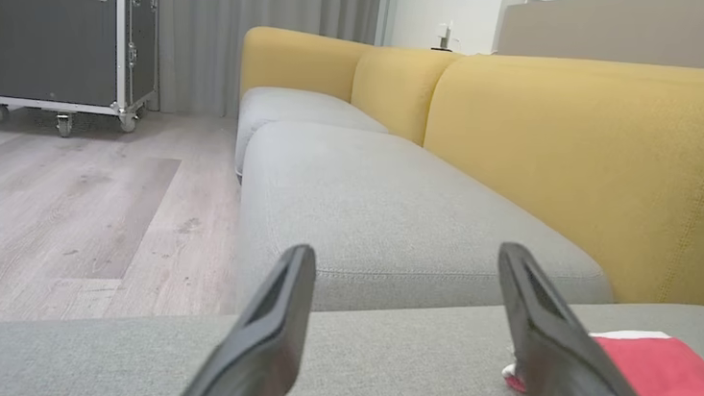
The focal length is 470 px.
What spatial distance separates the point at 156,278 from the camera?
118.5cm

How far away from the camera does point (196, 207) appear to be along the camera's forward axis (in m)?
1.689

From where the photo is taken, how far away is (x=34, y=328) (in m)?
0.357

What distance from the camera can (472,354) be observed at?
36.7 cm

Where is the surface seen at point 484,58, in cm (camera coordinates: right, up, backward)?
(41.4, 43.6, -144.6)

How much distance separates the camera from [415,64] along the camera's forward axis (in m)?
1.821

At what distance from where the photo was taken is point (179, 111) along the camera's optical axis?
3429mm

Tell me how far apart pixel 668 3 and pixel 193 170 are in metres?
1.828

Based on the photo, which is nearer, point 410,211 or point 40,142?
point 410,211

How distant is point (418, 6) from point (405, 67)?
1.047 m

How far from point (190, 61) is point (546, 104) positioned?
115.38 inches

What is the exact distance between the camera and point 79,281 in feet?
3.725

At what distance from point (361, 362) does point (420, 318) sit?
96mm

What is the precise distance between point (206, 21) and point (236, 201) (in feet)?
6.717

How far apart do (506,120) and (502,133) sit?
0.107 feet

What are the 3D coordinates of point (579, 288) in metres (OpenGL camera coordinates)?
(0.350, -0.139, -0.682)

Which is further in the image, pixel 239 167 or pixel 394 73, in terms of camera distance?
pixel 394 73

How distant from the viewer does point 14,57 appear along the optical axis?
7.258 ft

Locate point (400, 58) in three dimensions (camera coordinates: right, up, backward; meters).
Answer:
(0.212, 0.592, -2.011)

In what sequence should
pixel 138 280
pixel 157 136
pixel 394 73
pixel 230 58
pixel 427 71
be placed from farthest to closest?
pixel 230 58
pixel 157 136
pixel 394 73
pixel 427 71
pixel 138 280

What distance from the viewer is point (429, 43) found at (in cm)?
252.3

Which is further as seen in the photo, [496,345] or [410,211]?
[410,211]

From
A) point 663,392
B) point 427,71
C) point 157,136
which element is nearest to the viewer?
point 663,392
